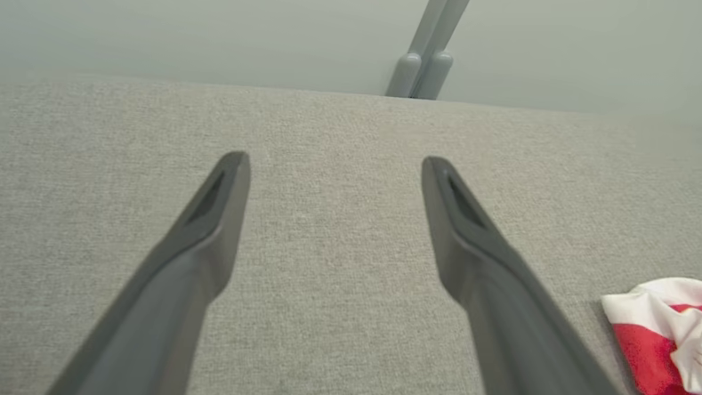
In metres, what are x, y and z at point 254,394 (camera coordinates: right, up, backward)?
(-0.040, -0.082, -0.187)

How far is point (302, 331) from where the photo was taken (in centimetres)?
20.8

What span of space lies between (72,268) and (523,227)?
0.27 meters

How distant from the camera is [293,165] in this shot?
0.27m

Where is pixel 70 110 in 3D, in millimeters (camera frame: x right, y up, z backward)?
(-179, 55, -260)

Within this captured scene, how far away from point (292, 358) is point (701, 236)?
34.0 centimetres

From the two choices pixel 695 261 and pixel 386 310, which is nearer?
pixel 386 310

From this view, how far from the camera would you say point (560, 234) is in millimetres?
306

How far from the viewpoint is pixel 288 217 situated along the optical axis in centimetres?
24.0

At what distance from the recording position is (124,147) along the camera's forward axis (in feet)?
0.82

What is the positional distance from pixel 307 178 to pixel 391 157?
0.07m

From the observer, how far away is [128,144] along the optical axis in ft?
0.83

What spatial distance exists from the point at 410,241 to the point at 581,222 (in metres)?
0.14

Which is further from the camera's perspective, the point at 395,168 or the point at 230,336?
the point at 395,168

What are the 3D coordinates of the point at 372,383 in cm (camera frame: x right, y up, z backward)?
(0.9, -8.3, -20.6)

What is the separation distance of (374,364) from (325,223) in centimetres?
7.5

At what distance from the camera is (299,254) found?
0.23 metres

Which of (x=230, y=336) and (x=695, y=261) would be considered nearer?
(x=230, y=336)

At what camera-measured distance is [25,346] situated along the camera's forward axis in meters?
0.17

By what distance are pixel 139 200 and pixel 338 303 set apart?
0.12m

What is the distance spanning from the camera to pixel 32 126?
0.25 meters
